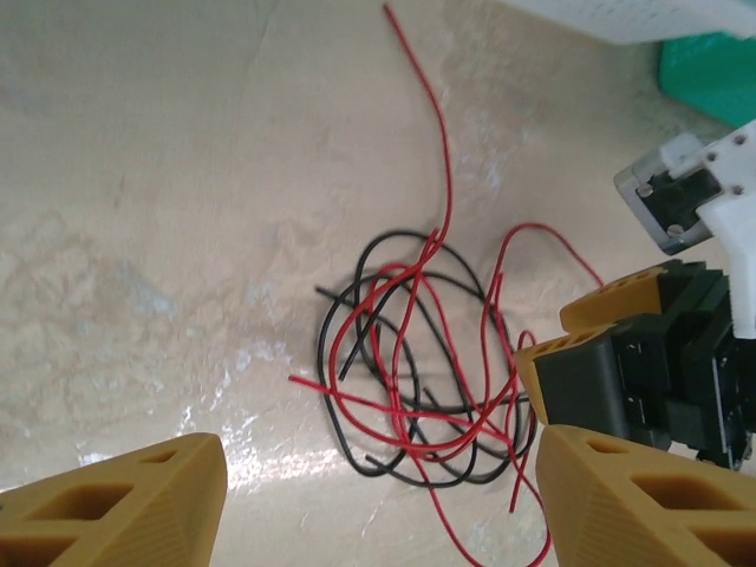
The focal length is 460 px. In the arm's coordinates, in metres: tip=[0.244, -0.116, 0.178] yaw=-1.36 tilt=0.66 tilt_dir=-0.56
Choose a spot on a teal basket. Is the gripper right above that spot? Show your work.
Teal basket: at (706, 71)
Going straight down, the gripper lands at: (226, 345)
Error right in the picture ≈ 0.337 m
Error up in the picture ≈ 0.194 m
Picture right, in the arm's axes = (cos(yaw), sin(yaw)) = (cos(-1.36), sin(-1.36)) = (0.209, -0.978)
Picture up, in the arm's axes = (-sin(yaw), cos(yaw)) = (0.978, 0.209)
Move = error right × picture right + error up × picture up = 0.337 × (0.209, -0.978) + 0.194 × (0.978, 0.209) = (0.260, -0.289) m
New position = tip + move = (0.244, -0.116) + (0.260, -0.289) = (0.504, -0.405) m
Length of the move = √(0.260² + (-0.289)²) = 0.389 m
Lined up (within 0.02 m)? 0.389 ≥ 0.02, so no
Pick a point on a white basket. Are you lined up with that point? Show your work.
White basket: at (610, 20)
Going straight down, the gripper lands at: (226, 345)
Error right in the picture ≈ 0.230 m
Error up in the picture ≈ 0.205 m
Picture right, in the arm's axes = (cos(yaw), sin(yaw)) = (cos(-1.36), sin(-1.36)) = (0.209, -0.978)
Picture up, in the arm's axes = (-sin(yaw), cos(yaw)) = (0.978, 0.209)
Move = error right × picture right + error up × picture up = 0.230 × (0.209, -0.978) + 0.205 × (0.978, 0.209) = (0.249, -0.182) m
New position = tip + move = (0.244, -0.116) + (0.249, -0.182) = (0.493, -0.298) m
Length of the move = √(0.249² + (-0.182)²) = 0.308 m
Lined up (within 0.02 m)? 0.308 ≥ 0.02, so no
